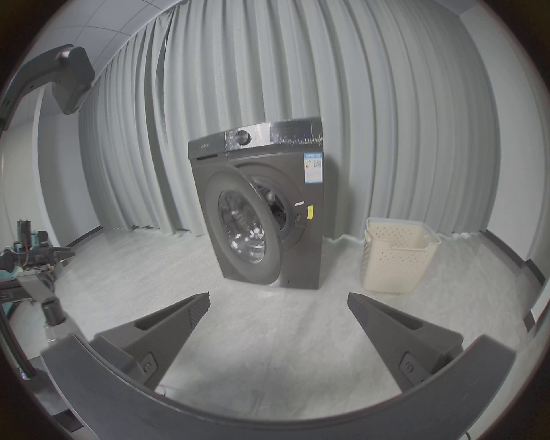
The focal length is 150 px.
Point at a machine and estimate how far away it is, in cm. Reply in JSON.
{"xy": [258, 176], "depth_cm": 59.7}
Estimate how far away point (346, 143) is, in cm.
95.6
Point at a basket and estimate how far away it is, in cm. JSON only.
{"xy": [405, 254], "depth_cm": 55.9}
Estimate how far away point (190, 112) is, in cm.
101.0
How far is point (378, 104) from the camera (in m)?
0.755
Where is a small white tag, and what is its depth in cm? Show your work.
Position in the image: (312, 159)
Opposite edges: (313, 153), (313, 183)
Apparent size = 183 - 153 = 30 px
True size ≈ 11.3 cm
Distance = focal length · true size / apparent size = 150 · 11.3 / 30 = 56.5 cm
